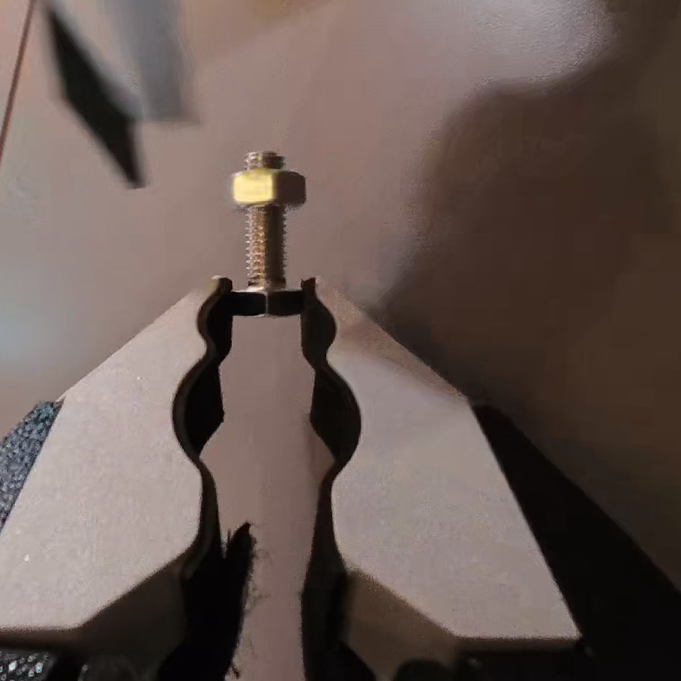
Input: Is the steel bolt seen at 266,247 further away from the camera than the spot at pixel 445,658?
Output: yes
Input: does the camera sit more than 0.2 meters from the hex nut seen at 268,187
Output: no
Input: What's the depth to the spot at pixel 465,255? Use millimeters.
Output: approx. 134 millimeters
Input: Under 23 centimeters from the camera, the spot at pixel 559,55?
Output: yes
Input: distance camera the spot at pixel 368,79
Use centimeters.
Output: approx. 16.7 centimeters
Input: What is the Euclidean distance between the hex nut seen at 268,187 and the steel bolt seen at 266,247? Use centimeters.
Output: approx. 1.3 centimeters
